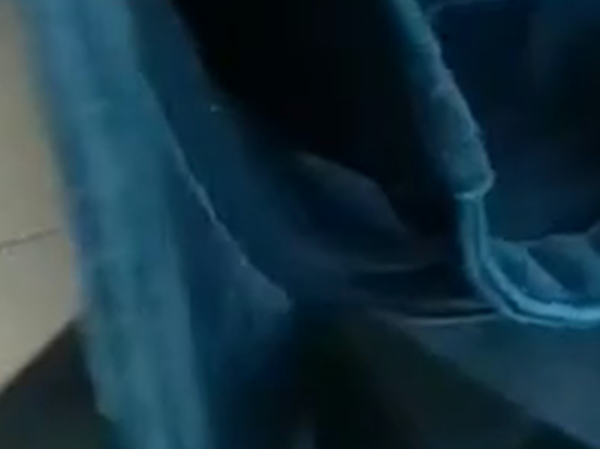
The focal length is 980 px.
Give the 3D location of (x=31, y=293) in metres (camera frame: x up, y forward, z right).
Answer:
(-0.009, 0.128, -0.036)

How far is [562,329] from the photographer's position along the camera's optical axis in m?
0.136

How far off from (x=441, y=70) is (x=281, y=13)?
0.020 m

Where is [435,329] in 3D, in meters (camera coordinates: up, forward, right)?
(-0.013, 0.130, 0.017)

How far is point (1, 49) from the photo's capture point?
0.408 feet

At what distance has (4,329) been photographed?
0.127 m

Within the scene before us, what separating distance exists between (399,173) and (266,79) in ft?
0.065

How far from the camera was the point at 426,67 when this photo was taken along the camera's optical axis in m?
0.116

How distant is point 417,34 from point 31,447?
69mm

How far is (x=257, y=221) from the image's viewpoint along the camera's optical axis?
108mm

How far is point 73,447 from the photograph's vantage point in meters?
0.069

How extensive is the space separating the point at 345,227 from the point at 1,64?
0.050 meters

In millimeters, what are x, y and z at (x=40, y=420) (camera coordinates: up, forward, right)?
(-15, 72, -20)

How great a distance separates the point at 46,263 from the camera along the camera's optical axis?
0.421ft

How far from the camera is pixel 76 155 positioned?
0.226 feet

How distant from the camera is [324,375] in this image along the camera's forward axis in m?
0.098
